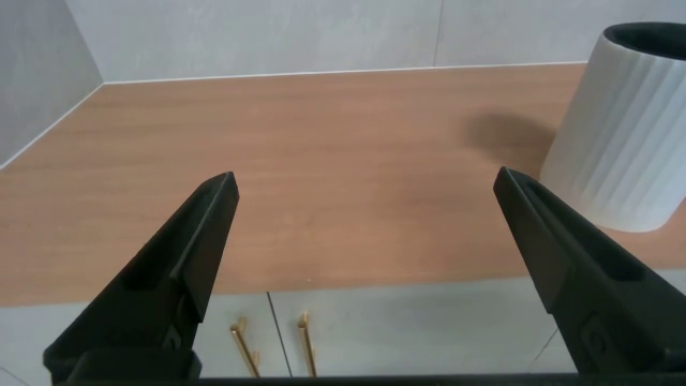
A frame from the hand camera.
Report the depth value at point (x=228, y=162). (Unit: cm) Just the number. 53.1
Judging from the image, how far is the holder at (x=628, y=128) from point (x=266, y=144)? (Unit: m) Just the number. 0.473
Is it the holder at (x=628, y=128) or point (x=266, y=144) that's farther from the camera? point (x=266, y=144)
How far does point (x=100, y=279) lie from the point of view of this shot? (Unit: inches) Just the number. 14.6
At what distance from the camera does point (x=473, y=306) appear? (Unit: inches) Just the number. 16.7
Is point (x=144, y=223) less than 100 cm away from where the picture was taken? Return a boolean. true
